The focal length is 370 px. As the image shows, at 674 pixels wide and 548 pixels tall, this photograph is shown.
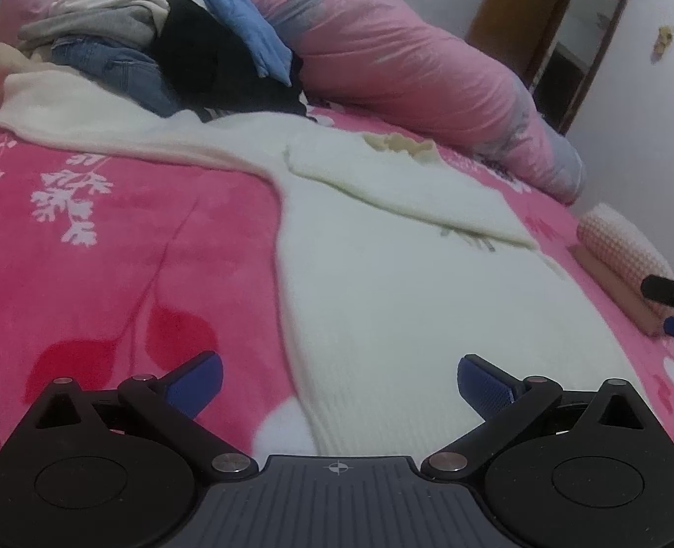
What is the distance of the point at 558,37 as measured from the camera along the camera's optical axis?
2162mm

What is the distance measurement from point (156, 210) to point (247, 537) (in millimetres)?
275

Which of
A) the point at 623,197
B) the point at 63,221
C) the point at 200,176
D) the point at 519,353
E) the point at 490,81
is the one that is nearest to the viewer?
the point at 63,221

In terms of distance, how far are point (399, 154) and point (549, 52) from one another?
272.4 centimetres

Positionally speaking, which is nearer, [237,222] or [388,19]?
[237,222]

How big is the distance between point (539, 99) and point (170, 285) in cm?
318.3

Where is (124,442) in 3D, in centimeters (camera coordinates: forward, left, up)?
(6.1, 4.4, -3.5)

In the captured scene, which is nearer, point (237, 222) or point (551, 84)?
point (237, 222)

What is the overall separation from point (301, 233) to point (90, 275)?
6.63 inches

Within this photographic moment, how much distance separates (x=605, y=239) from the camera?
1.861ft

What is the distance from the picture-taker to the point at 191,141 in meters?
0.358

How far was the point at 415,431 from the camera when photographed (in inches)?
7.39

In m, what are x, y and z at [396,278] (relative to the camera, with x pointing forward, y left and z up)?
(0.306, -0.050, -0.004)

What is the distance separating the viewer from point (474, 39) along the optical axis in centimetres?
192.6

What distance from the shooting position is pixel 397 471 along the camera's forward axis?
61 mm

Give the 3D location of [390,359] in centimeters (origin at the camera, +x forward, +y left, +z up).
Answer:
(22.8, -3.4, -5.5)

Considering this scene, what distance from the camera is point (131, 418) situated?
0.262ft

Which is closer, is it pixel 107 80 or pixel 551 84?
pixel 107 80

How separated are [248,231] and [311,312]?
0.101m

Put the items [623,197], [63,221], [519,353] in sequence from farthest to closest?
1. [623,197]
2. [519,353]
3. [63,221]

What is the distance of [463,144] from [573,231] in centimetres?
36.6

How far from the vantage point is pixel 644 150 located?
126.3 cm

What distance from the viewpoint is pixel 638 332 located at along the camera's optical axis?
472 mm
